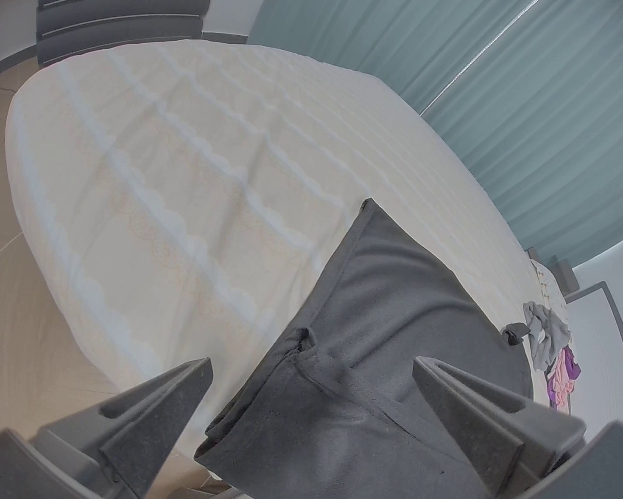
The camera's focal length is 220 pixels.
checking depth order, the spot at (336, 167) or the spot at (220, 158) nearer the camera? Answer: The spot at (220, 158).
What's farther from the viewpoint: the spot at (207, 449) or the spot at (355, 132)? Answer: The spot at (355, 132).
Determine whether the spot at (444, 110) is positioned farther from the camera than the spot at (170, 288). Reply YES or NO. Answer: YES.
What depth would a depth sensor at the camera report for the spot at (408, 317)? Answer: 22.3 centimetres.
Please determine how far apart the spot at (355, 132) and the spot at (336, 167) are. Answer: 16.5 centimetres.
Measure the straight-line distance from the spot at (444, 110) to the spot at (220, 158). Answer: 157.7 centimetres.
